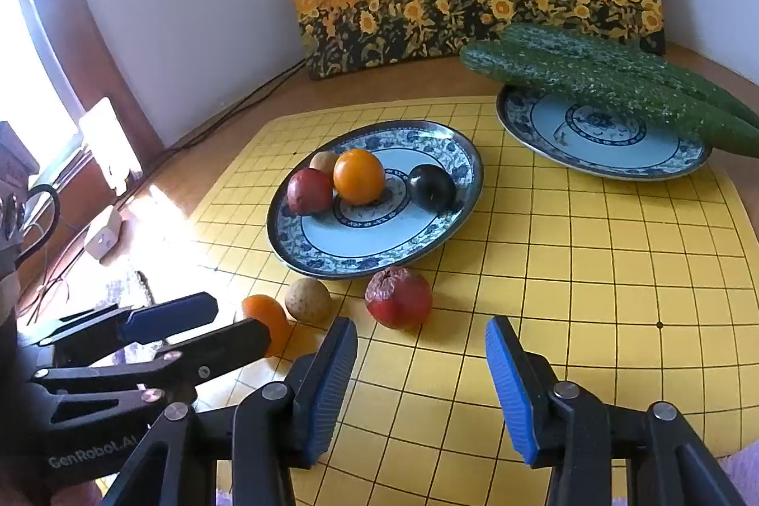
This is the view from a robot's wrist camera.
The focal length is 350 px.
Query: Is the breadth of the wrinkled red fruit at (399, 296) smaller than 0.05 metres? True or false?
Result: true
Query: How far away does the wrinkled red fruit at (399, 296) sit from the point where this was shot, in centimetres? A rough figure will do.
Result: 15 centimetres
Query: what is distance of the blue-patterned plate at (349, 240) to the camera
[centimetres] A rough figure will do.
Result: 21 centimetres
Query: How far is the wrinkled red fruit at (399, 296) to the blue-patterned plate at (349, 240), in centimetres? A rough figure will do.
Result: 7 centimetres
